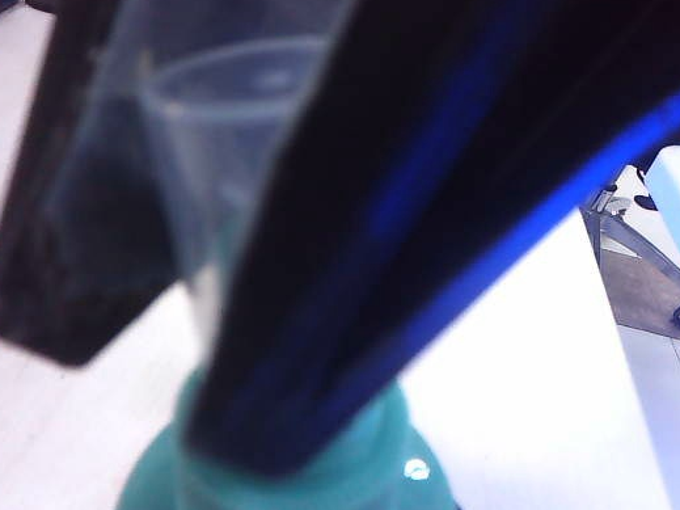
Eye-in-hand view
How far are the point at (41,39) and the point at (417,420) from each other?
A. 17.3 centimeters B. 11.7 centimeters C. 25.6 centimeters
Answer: C
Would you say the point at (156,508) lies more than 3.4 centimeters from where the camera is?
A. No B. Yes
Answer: B
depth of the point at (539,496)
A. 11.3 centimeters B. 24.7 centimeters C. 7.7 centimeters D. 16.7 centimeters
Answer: D
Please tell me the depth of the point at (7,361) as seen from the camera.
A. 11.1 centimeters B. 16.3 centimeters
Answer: B
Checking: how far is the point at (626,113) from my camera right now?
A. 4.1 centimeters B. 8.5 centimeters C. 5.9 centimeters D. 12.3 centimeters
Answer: A
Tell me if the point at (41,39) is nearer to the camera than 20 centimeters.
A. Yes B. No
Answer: B
